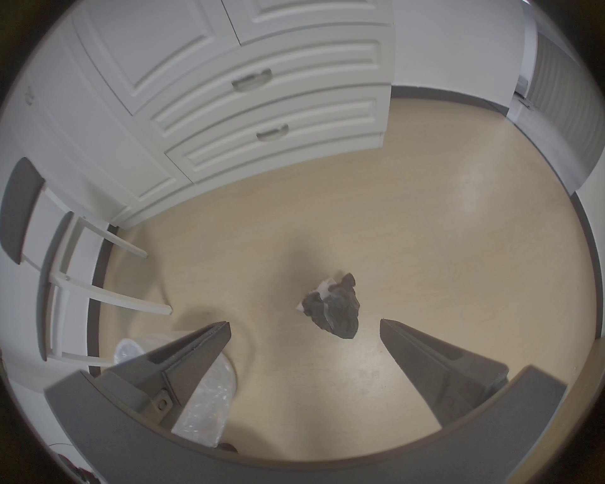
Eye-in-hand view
range to the point at [179, 163] (cm): 49.3
closer to camera (the point at [366, 245] vs the point at [319, 146]): point at [366, 245]
range to the point at [247, 192] (cm): 60.2
the point at [342, 244] range from camera (cm): 43.5
the point at [417, 174] depth from viewpoint (cm): 48.0
the point at [380, 303] camera depth (cm): 35.3
